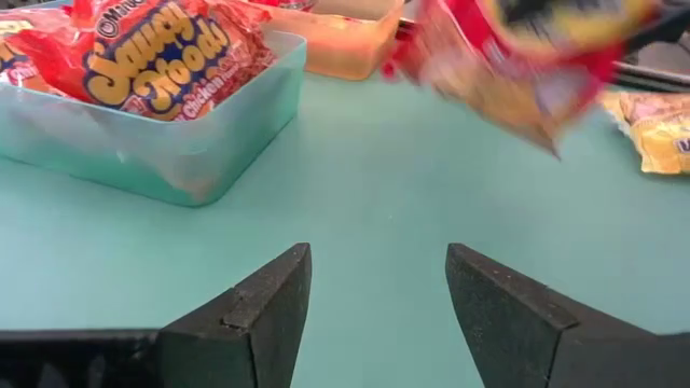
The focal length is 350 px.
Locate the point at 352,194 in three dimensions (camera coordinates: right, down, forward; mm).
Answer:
(3, -2, 254)

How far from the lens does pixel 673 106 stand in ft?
1.031

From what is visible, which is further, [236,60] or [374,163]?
[374,163]

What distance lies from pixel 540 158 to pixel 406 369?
242mm

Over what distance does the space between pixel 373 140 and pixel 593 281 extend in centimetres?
19.3

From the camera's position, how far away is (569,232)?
9.56 inches

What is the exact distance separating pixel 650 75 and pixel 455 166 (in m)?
0.397

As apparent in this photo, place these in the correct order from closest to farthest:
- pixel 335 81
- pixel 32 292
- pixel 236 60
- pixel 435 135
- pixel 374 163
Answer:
pixel 32 292 < pixel 236 60 < pixel 374 163 < pixel 435 135 < pixel 335 81

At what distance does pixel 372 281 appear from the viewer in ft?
0.645

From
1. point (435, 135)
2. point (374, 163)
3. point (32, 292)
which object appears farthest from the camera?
point (435, 135)

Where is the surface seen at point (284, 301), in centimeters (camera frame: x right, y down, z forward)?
(-1.4, 2.3, 7.8)

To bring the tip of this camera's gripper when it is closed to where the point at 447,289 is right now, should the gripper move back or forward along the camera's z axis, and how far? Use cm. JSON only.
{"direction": "forward", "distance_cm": 8.7}

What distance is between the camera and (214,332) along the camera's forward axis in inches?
2.23

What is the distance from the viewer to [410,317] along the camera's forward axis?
0.596ft

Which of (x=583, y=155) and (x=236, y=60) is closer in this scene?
(x=236, y=60)

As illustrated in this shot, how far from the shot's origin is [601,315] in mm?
64

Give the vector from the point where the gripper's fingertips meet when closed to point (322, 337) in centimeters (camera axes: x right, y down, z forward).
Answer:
(-2.2, 4.9, 5.9)

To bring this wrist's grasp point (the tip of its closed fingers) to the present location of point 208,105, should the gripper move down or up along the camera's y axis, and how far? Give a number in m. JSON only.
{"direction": "up", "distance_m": 0.080}

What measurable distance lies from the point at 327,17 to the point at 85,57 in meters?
0.264

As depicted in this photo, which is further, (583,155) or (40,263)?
(583,155)

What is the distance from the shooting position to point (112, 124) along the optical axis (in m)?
0.192

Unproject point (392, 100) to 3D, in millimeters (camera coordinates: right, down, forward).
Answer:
(49, -106, 380)

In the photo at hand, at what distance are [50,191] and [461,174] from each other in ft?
0.974

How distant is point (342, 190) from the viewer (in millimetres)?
257

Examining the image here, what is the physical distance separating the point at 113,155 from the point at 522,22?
0.805 feet

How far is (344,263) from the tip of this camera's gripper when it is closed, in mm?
99

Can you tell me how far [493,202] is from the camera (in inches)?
10.28
